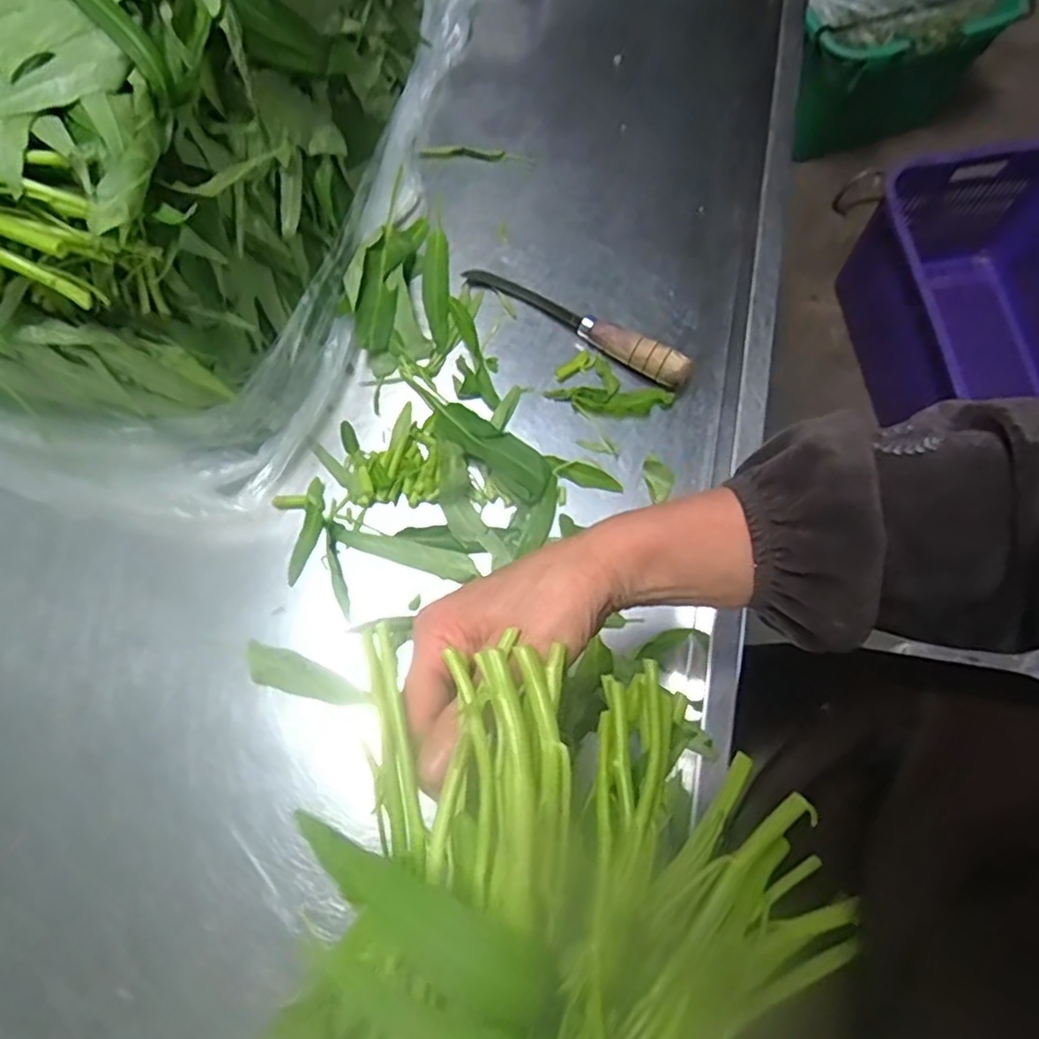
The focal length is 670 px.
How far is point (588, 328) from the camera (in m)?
0.54
